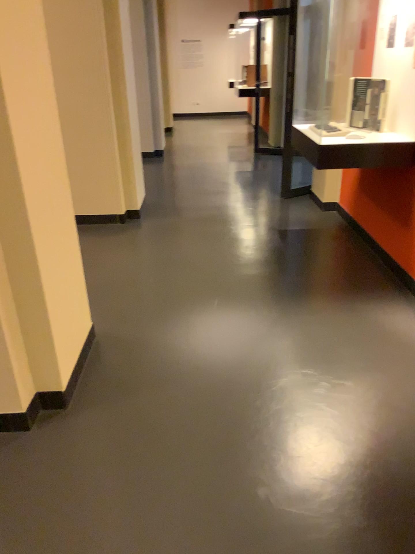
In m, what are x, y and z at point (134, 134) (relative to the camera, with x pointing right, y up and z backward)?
(-0.69, 1.29, -4.32)

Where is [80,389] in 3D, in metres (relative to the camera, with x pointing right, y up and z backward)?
(-0.59, -0.55, -2.12)

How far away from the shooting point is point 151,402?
2.04 metres

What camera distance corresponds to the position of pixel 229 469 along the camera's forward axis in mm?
1676

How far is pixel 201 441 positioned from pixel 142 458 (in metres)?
0.24

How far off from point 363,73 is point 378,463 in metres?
2.89

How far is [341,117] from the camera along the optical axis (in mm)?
3916

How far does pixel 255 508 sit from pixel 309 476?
0.80 ft

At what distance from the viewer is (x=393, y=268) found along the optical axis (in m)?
3.19

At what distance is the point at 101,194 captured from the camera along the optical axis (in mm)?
4250

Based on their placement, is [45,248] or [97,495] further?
[45,248]

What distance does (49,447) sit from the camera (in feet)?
5.92

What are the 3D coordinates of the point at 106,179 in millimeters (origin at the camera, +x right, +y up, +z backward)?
(-924, 838, -4195)

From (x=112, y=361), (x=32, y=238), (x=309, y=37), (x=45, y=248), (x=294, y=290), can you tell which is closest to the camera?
(x=32, y=238)

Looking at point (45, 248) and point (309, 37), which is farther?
point (309, 37)

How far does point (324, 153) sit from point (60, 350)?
1944mm

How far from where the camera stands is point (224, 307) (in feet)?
9.17

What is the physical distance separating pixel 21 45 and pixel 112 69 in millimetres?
2464

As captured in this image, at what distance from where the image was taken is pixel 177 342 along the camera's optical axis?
247 centimetres

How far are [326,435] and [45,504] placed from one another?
1.07 m

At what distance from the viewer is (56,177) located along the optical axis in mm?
1983

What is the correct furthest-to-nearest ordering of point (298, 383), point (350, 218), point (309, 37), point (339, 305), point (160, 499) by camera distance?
point (309, 37)
point (350, 218)
point (339, 305)
point (298, 383)
point (160, 499)
